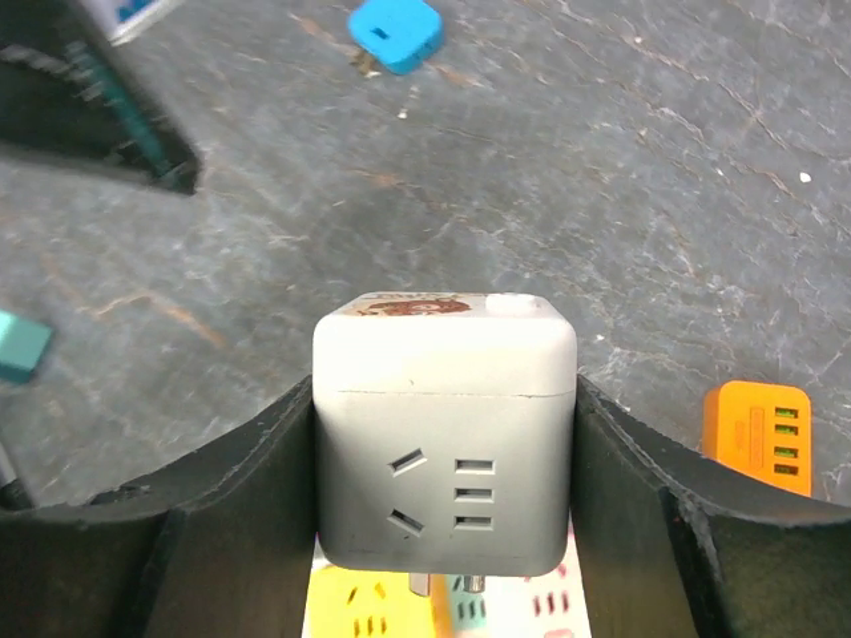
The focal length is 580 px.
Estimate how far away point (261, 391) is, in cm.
39.5
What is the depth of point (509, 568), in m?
0.12
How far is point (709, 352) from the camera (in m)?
0.36
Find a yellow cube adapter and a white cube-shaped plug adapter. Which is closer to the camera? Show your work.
Yellow cube adapter: at (758, 412), depth ≈ 32.1 cm
White cube-shaped plug adapter: at (444, 366), depth ≈ 11.8 cm
Comparison: 11.8 < 32.1
Closer: white cube-shaped plug adapter
